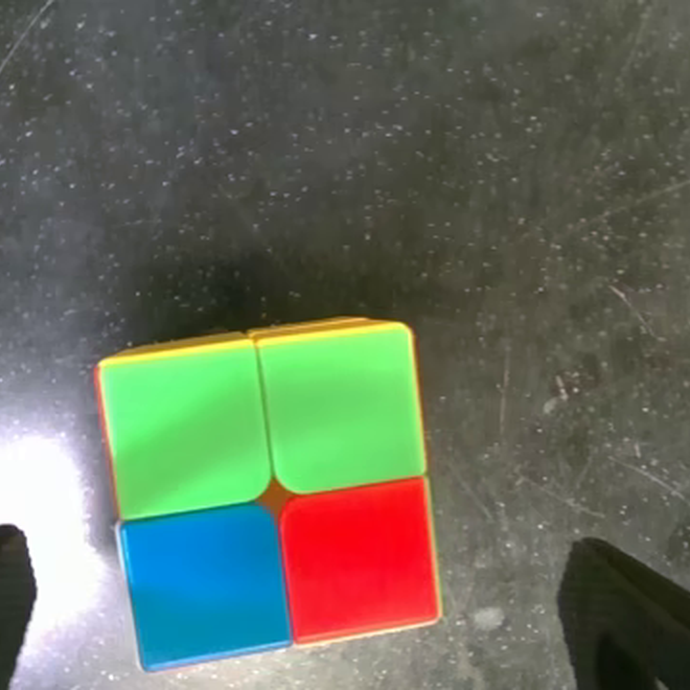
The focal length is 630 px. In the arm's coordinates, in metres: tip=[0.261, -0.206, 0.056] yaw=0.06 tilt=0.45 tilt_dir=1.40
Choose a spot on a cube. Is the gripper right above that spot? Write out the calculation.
Cube: at (261, 487)
Spot straight below the gripper: (298, 541)
Error right in the image: about -0.007 m
Error up in the image: about 0.008 m
Image right, in the arm's axes = (cos(yaw), sin(yaw)) = (cos(0.06), sin(0.06)) = (0.998, 0.060)
Image up, in the arm's axes = (-sin(yaw), cos(yaw)) = (-0.060, 0.998)
Move = error right * image right + error up * image up = -0.007 * (0.998, 0.060) + 0.008 * (-0.060, 0.998) = (-0.007, 0.008) m
Goal = tip + move = (0.261, -0.206) + (-0.007, 0.008) = (0.254, -0.198) m
Distance to move = sqrt((-0.007)^2 + 0.008^2) = 0.011 m
Lined up (within 0.02 m)? 0.011 < 0.02, so yes
